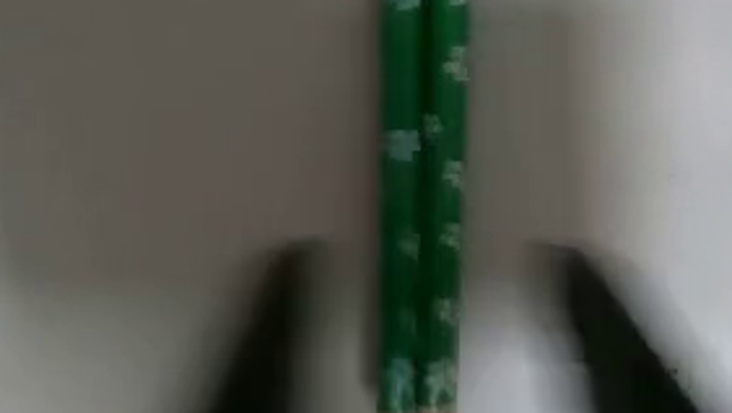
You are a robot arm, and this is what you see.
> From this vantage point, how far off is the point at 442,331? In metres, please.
0.155 metres
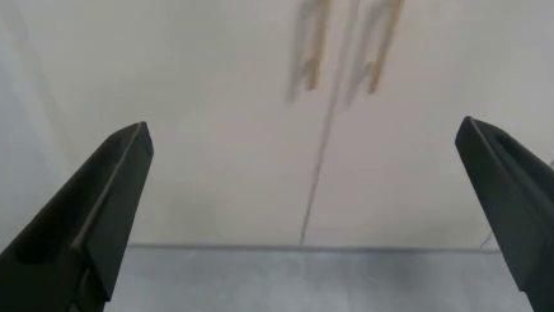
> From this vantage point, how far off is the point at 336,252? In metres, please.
1.014 metres
